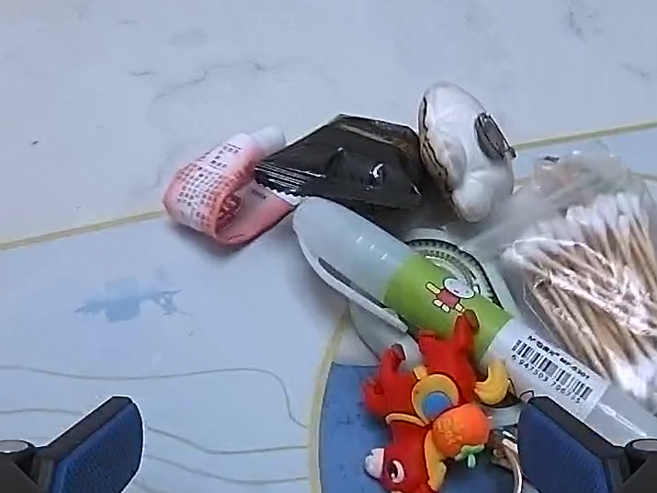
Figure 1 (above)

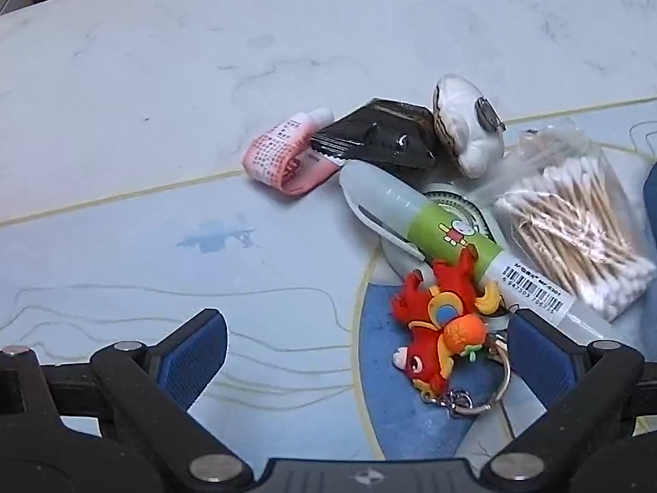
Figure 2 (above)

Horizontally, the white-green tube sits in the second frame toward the right.
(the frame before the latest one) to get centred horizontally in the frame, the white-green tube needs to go left.
